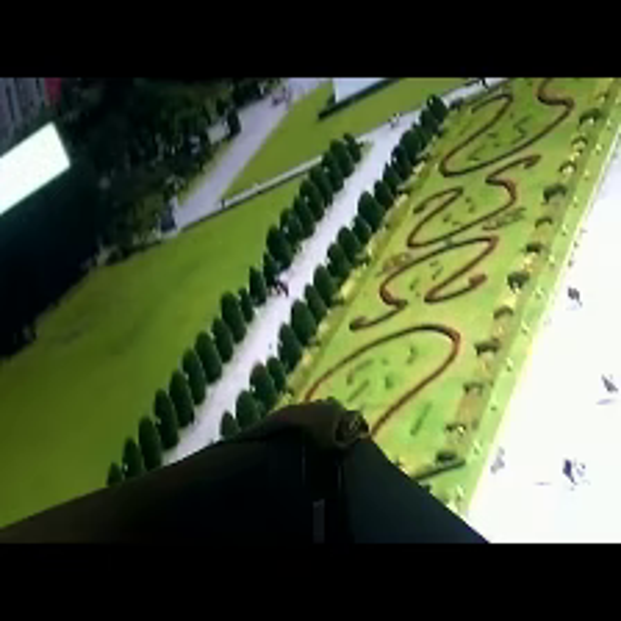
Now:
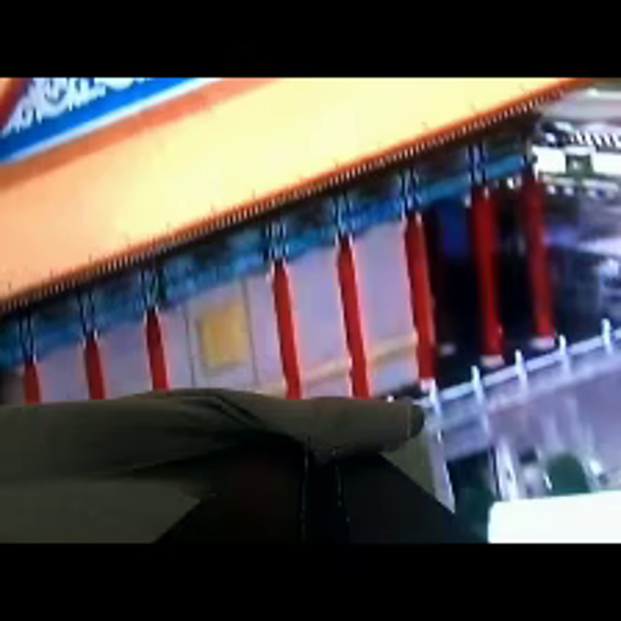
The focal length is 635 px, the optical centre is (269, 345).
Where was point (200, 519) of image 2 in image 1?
on the gripper
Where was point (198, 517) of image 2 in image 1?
on the gripper
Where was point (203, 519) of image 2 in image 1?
on the gripper
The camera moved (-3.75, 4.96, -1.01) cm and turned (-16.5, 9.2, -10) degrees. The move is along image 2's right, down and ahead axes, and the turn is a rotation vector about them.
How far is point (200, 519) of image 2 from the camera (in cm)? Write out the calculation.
Match in image 1: it moves with the camera, so can't triangulate
Depth by eye ≈ 10.7 cm
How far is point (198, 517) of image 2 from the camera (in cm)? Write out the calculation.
Match in image 1: it moves with the camera, so can't triangulate
Depth by eye ≈ 10.8 cm
